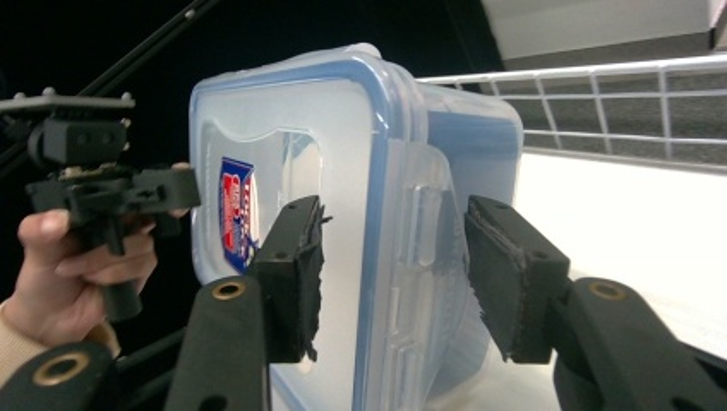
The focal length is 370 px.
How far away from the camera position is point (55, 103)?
246 millimetres

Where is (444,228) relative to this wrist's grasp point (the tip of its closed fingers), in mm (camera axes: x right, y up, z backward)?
(13, 0, 14)

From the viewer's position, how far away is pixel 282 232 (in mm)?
79

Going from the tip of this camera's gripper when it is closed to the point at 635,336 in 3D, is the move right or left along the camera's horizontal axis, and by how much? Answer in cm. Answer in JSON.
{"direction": "right", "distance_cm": 3.2}

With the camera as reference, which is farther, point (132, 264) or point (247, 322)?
point (132, 264)

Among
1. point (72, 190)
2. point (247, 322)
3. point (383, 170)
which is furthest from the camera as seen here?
point (72, 190)

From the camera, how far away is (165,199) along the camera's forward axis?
8.55 inches

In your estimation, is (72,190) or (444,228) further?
(72,190)

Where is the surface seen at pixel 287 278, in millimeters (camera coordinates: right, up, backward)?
(-14, -13, -68)

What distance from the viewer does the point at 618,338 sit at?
54 mm

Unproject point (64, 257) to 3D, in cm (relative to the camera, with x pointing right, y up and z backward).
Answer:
(-20.5, -3.6, -25.4)

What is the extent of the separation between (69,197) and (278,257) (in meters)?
0.22

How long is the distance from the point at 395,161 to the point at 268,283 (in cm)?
3.8

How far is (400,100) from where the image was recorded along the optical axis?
8.4cm

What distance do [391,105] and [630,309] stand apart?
5.9 cm

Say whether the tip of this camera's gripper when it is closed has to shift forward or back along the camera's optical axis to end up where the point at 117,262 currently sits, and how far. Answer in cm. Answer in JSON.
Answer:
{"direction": "forward", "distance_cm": 15.4}

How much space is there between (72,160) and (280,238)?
264 millimetres

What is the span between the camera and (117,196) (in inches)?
8.79

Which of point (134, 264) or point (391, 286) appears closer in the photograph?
point (391, 286)

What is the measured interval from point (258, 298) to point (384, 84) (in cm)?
5.4

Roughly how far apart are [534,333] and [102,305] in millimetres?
319

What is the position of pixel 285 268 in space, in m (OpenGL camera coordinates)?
(-0.014, -0.011, -0.067)

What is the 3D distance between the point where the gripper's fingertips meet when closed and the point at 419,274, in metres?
0.02

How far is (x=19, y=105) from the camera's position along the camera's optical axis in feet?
0.79

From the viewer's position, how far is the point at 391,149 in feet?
0.27

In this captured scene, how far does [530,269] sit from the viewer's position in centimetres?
6.9

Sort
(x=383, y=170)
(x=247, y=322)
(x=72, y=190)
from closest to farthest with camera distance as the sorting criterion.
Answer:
(x=247, y=322) → (x=383, y=170) → (x=72, y=190)
